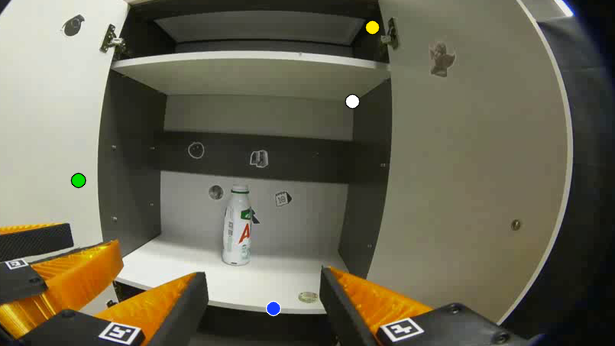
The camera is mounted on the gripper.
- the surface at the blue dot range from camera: 0.358 m
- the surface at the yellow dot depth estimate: 0.390 m
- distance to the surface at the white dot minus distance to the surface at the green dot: 0.342 m
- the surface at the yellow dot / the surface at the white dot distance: 0.235 m
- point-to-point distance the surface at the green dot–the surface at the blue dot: 0.402 m
